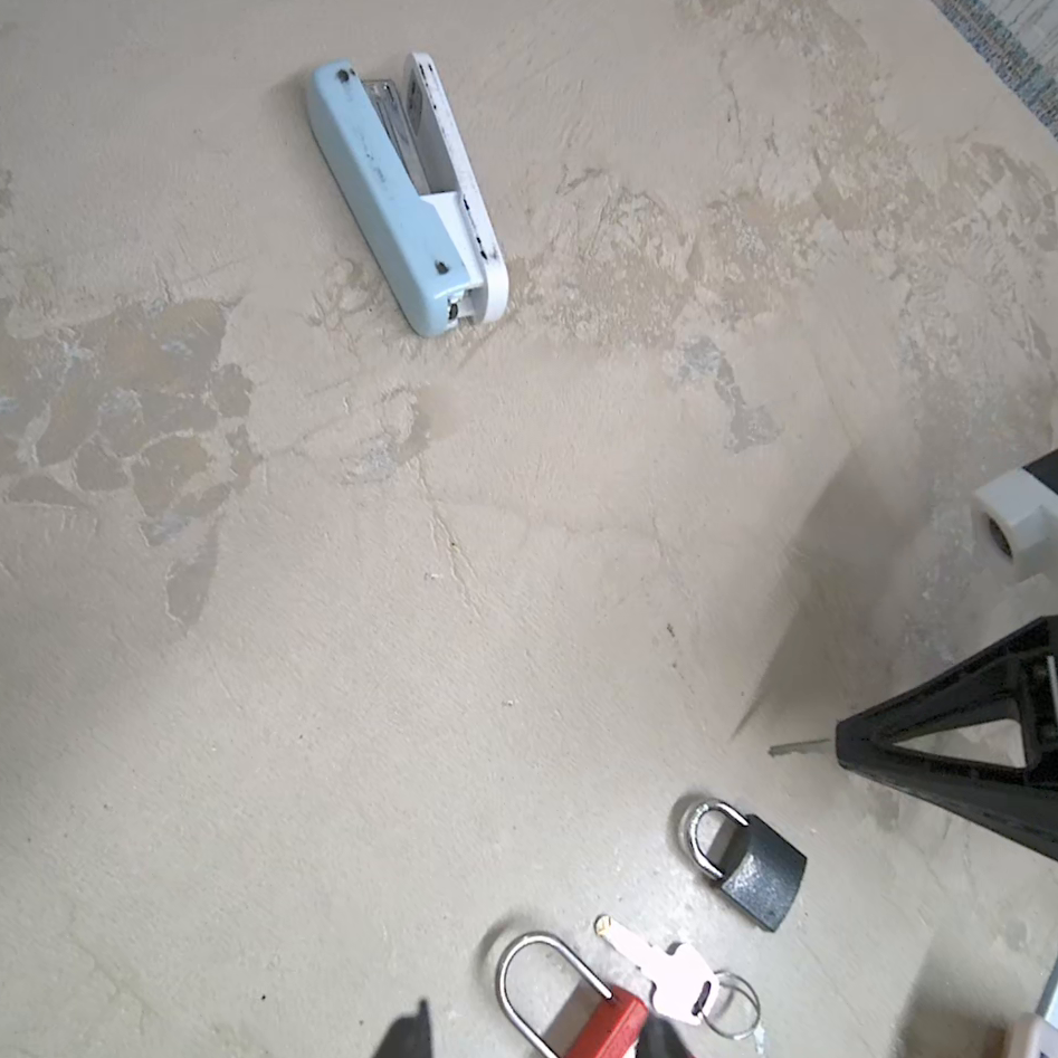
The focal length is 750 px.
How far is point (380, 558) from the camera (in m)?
0.283
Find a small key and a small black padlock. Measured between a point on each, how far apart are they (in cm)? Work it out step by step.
Small key: at (678, 970), depth ≈ 28.3 cm
Small black padlock: at (760, 867), depth ≈ 29.0 cm
Difference across the image ≈ 4.7 cm
Depth difference = 29.0 - 28.3 = 0.7 cm
Straight-line distance = √(difference across the image² + depth difference²) = √(4.7² + 0.7²) = 4.8 cm
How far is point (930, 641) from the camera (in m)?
0.352
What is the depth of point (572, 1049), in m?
0.262
